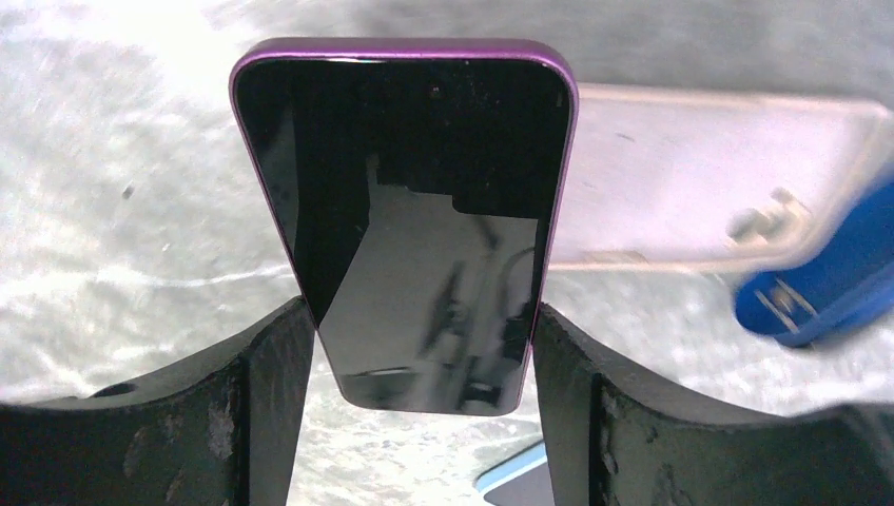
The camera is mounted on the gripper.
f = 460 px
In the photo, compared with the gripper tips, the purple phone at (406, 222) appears higher.
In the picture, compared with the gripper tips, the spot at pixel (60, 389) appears lower.
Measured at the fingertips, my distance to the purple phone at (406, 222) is 4.5 cm.
